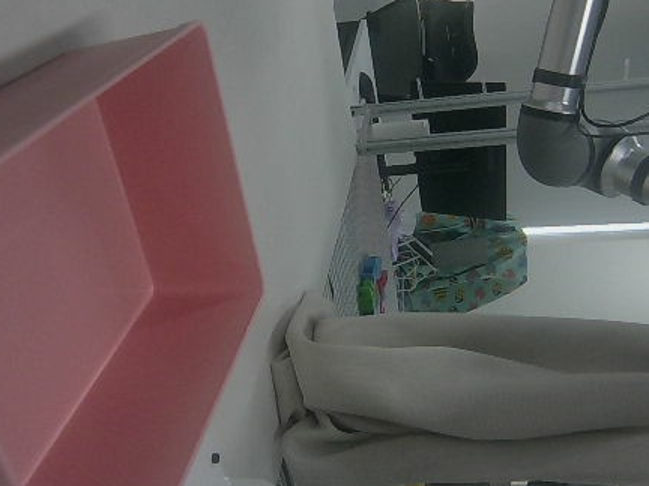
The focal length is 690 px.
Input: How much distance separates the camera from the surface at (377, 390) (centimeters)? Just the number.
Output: 89.5
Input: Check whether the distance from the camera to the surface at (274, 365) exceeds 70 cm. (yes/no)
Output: Yes
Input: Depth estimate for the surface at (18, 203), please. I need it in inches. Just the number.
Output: 17.5
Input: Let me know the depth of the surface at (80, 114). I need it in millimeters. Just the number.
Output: 515
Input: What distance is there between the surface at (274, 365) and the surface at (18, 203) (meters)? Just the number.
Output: 0.552
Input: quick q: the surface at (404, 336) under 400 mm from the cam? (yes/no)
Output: No
